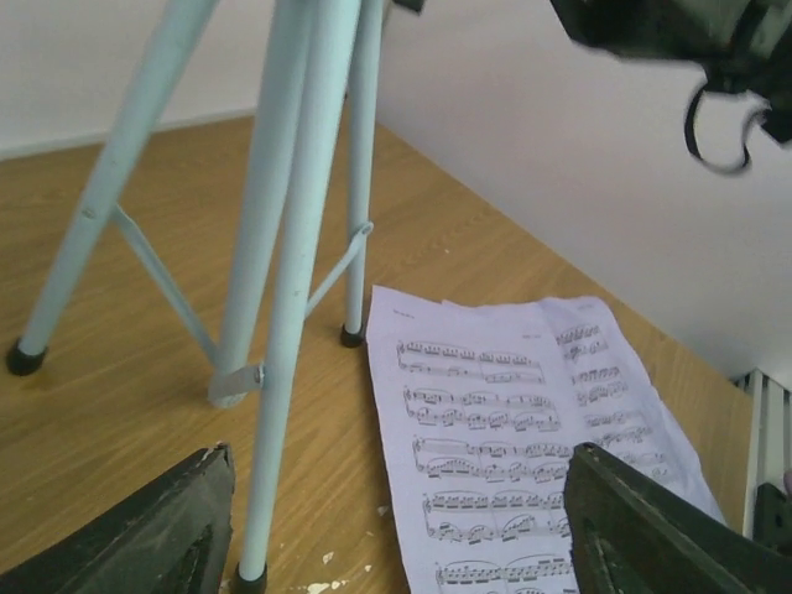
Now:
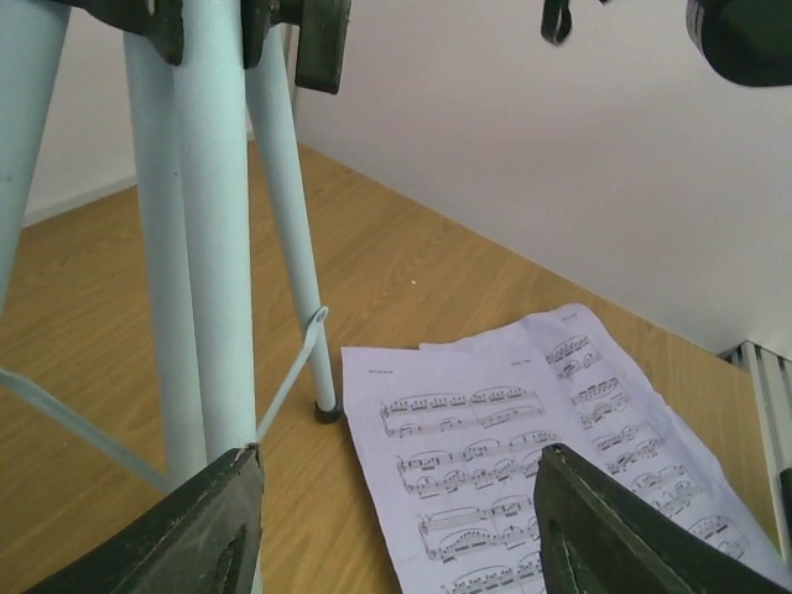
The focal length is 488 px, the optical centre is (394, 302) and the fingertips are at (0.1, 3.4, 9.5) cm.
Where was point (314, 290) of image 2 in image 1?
[365, 208]
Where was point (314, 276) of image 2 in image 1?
[368, 198]
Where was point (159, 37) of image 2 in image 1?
out of view
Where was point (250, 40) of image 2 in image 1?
out of view
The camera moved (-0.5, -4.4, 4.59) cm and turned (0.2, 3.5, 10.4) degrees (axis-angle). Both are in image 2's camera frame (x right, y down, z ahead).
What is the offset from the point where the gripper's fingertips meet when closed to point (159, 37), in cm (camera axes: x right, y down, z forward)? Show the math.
Same point in image 1: out of view, so can't triangulate
Depth by eye ~ 8.6 cm
Right of the camera = (x - centre x) * depth / focal length = (159 - 394) * 8.6 / 488 = -4.1 cm
Down from the camera = (y - centre y) * depth / focal length = (37 - 302) * 8.6 / 488 = -4.7 cm
From the fingertips = (right, down, depth) - fingertips = (-4.1, -4.7, 8.6) - (0.1, 3.4, 9.5) = (-4.2, -8.1, -0.9) cm
Would closing now pinch that exact spot? no
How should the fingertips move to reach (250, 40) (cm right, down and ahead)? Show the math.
Same point in image 1: out of view, so can't triangulate
Depth by eye ~ 9.6 cm
Right of the camera = (x - centre x) * depth / focal length = (250 - 394) * 9.6 / 488 = -2.8 cm
Down from the camera = (y - centre y) * depth / focal length = (40 - 302) * 9.6 / 488 = -5.2 cm
From the fingertips = (right, down, depth) - fingertips = (-2.8, -5.2, 9.6) - (0.1, 3.4, 9.5) = (-2.9, -8.6, 0.1) cm
Would closing now pinch that exact spot? no
